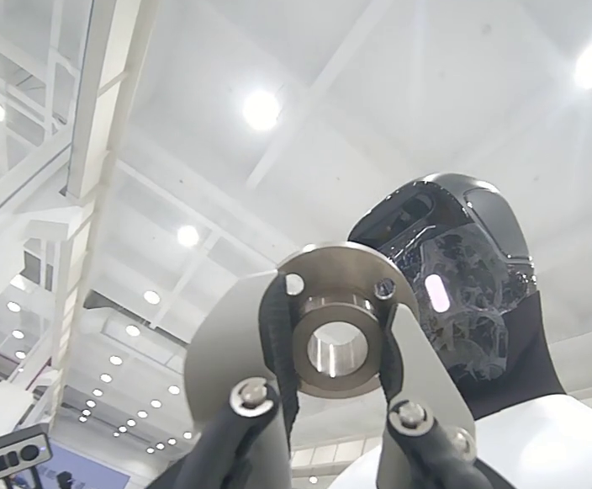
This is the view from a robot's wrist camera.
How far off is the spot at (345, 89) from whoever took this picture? It's 3.63 meters away.
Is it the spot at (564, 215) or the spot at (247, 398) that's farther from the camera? The spot at (564, 215) is more distant.
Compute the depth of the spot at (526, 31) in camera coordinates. Roughly 2.87 meters.
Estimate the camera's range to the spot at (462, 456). It's roughly 0.07 meters from the lens.
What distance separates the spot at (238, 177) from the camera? Estimated at 4.52 meters.
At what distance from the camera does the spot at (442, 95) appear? About 3.37 meters.
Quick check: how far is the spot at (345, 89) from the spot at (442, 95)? Close to 0.81 meters.
